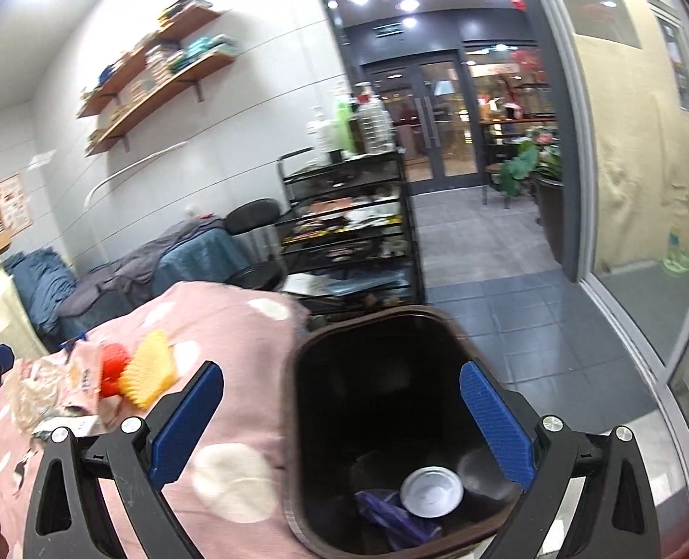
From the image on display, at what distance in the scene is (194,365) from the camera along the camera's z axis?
0.284 m

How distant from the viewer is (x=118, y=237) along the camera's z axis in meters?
1.734

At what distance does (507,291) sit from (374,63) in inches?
146.94

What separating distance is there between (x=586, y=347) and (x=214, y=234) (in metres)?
1.684

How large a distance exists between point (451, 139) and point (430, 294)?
3114 millimetres

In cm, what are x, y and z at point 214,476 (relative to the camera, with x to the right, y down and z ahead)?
(-9.3, 14.2, 16.3)

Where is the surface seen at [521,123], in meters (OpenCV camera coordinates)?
(2.381, -2.110, 3.055)

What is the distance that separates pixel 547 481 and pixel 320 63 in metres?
1.395

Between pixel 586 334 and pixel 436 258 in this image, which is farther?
pixel 436 258

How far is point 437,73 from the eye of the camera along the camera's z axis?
327.3cm

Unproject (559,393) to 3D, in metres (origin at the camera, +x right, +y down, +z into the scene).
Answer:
(0.753, 0.398, 0.779)

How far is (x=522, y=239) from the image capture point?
6.684 feet

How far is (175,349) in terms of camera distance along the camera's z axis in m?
0.314

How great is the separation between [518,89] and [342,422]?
4608 mm

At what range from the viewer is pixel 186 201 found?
1481mm

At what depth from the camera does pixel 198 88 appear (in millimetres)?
1145

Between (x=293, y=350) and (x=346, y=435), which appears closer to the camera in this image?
(x=293, y=350)

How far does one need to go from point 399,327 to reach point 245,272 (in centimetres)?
106.1

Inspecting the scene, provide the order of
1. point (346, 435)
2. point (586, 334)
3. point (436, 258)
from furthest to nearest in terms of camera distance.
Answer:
point (436, 258), point (586, 334), point (346, 435)

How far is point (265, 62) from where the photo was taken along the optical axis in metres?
1.050

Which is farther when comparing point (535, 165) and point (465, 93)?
point (465, 93)

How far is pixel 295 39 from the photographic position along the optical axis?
0.978 meters

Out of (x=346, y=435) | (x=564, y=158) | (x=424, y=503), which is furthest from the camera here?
(x=564, y=158)
